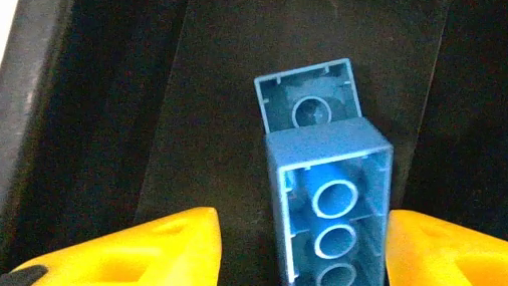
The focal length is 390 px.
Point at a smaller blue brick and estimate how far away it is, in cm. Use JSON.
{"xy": [306, 94], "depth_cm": 13.1}
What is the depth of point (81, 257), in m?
0.068
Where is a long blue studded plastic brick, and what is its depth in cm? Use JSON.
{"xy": [328, 235], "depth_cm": 12.1}
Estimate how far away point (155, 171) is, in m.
0.142
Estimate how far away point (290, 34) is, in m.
0.148
